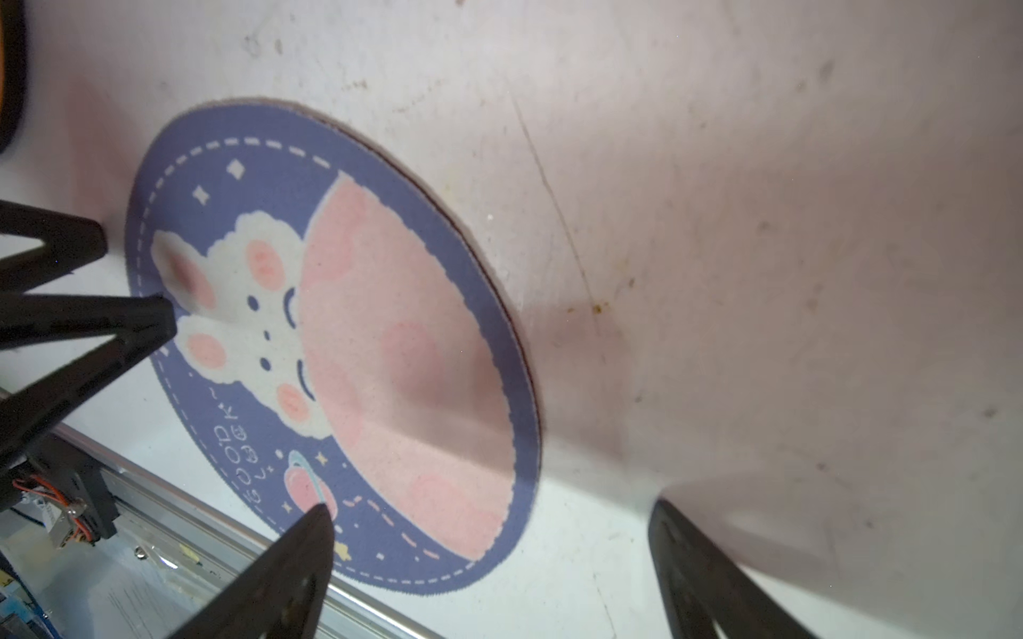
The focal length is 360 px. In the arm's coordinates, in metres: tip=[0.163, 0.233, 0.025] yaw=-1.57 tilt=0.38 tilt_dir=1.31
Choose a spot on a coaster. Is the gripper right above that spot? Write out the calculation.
Coaster: pixel (342, 371)
Spot straight below the gripper: (520, 476)
Offset right in the image: about -0.063 m
Offset up in the image: about 0.022 m
Image right, in the arm's axes = (cos(yaw), sin(yaw)) = (cos(-1.57), sin(-1.57)) = (0.001, -1.000)
Image up, in the arm's axes = (-sin(yaw), cos(yaw)) = (1.000, 0.001)
Move = offset right * image right + offset up * image up = -0.063 * (0.001, -1.000) + 0.022 * (1.000, 0.001) = (0.022, 0.063) m
Goal = tip + move = (0.163, 0.233) + (0.022, 0.063) = (0.185, 0.296) m
Distance to move = sqrt(0.022^2 + 0.063^2) = 0.067 m
Lined up (within 0.02 m)? 0.067 >= 0.02, so no
